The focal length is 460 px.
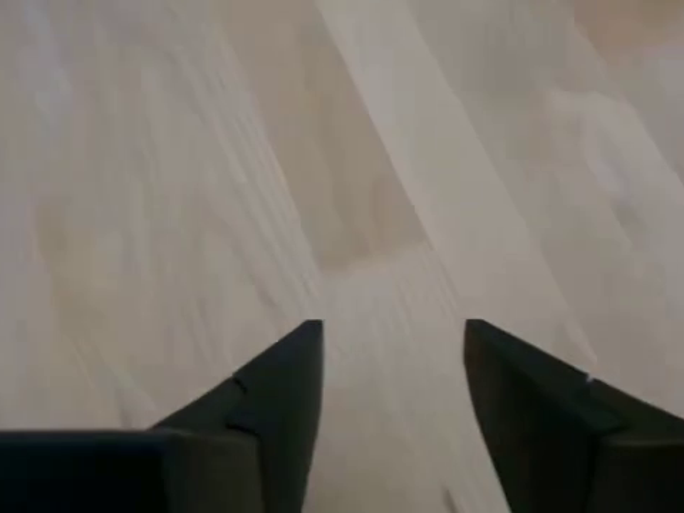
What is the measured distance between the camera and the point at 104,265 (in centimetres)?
17.3

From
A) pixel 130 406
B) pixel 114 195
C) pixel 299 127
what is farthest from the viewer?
pixel 299 127

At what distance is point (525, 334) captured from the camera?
0.19m

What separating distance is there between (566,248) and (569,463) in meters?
0.16

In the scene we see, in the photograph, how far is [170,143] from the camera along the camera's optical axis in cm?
19.4

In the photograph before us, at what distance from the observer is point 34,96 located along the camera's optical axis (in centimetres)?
19.2

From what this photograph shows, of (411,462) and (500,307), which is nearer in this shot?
(411,462)

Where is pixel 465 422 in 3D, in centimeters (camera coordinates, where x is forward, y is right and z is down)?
(17.2, 4.6, 6.2)

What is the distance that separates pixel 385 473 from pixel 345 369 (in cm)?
3.8

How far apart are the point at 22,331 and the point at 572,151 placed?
247 millimetres

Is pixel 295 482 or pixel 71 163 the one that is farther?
pixel 71 163

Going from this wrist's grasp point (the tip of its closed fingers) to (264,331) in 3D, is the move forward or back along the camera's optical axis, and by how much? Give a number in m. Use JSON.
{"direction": "forward", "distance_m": 0.064}

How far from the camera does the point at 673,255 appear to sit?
8.39 inches

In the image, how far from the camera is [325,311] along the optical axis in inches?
7.06

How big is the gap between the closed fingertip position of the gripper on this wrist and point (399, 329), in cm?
7.3

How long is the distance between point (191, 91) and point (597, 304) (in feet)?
0.66

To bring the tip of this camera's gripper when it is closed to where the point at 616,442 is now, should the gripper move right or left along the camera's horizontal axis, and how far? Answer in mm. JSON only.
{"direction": "right", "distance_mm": 21}

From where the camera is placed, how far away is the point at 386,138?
0.21 m

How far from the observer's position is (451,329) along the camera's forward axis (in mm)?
184

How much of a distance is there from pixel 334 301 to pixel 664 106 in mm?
216

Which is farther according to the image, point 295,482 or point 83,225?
point 83,225

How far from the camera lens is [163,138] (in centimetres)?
19.5

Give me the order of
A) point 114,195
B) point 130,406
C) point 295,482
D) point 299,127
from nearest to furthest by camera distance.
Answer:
point 295,482, point 130,406, point 114,195, point 299,127

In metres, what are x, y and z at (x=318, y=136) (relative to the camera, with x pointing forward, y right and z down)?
(0.207, -0.010, -0.054)

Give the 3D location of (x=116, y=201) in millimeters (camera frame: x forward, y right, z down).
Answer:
(182, -89, -22)

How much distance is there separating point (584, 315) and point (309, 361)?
156 millimetres

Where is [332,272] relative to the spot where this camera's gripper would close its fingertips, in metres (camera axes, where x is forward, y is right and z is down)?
(0.076, -0.016, -0.012)
